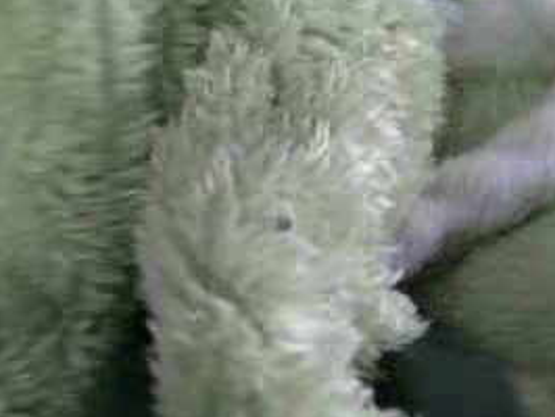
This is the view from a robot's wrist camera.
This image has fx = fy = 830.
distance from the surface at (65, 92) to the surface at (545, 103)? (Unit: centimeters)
5 centimeters.

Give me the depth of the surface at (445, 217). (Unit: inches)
3 inches.

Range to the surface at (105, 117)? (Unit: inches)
3 inches.

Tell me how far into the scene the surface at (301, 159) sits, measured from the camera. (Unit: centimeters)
7 centimeters.

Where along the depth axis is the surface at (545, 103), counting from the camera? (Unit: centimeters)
8 centimeters.

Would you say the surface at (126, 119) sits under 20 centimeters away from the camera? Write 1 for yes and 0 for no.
1

